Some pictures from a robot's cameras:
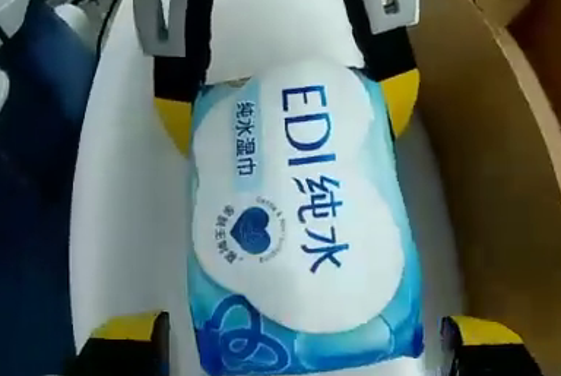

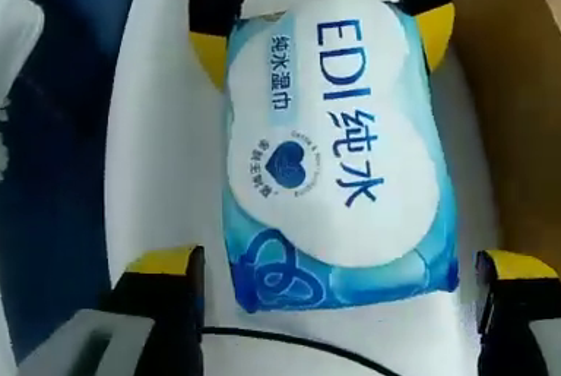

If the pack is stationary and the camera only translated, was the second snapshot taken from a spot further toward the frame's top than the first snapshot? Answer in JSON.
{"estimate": "no"}
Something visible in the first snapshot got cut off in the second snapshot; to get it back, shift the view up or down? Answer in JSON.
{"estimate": "up"}
